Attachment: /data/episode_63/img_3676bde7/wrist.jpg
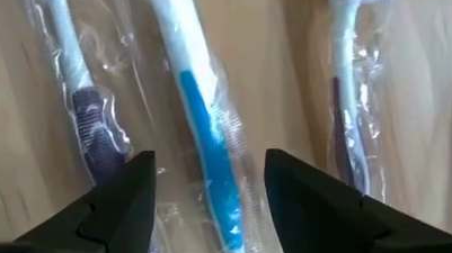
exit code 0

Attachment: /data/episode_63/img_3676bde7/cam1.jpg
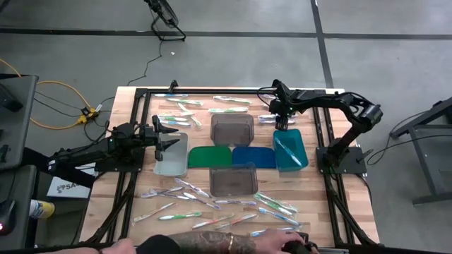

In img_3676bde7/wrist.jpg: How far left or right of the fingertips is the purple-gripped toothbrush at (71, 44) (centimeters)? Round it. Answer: The sideways correction needed to align the end effector with the purple-gripped toothbrush at (71, 44) is 4 centimeters to the left.
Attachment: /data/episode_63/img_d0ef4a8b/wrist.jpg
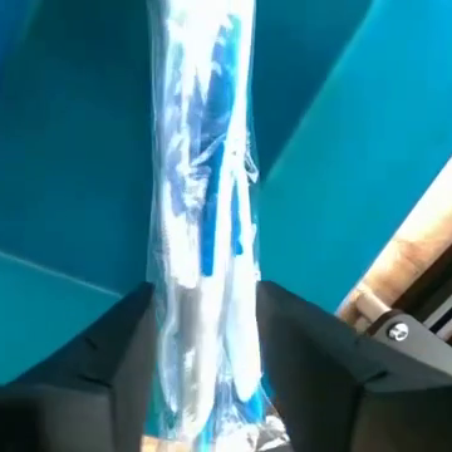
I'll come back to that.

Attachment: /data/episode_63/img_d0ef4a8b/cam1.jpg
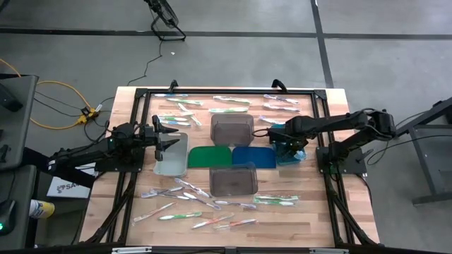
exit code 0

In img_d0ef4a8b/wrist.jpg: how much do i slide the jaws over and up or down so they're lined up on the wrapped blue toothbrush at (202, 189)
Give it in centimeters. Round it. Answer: In the wrist camera view, aligning the jaws with the wrapped blue toothbrush at (202, 189) takes a move of 0 centimeters to the left and 3 centimeters up.
